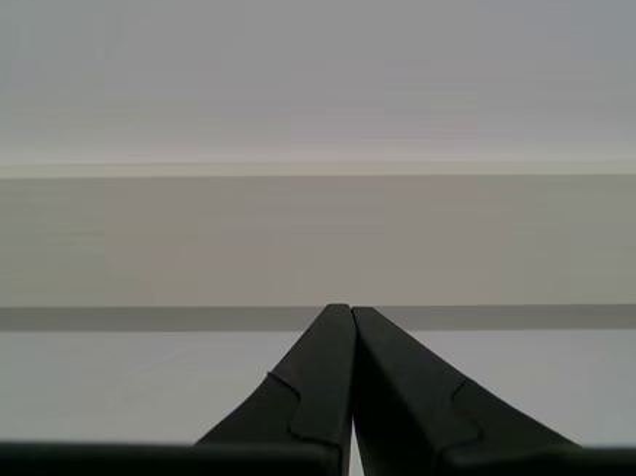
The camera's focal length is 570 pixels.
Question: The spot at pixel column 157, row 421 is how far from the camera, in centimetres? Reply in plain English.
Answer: The spot at pixel column 157, row 421 appears at a camera distance of 43 centimetres.

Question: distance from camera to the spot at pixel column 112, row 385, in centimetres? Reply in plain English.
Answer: The z-distance from the camera to the spot at pixel column 112, row 385 is 42 centimetres.

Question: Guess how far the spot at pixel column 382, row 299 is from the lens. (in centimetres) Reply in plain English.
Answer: The camera depth at the spot at pixel column 382, row 299 is 41 centimetres.

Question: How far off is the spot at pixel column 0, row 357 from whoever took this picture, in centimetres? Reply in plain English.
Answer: The spot at pixel column 0, row 357 lies at roughly 42 centimetres from the camera.

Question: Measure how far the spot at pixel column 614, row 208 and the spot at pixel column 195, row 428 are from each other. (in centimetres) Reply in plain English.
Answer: In the real scene, the spot at pixel column 614, row 208 and the spot at pixel column 195, row 428 are separated by 34 centimetres, point to point.

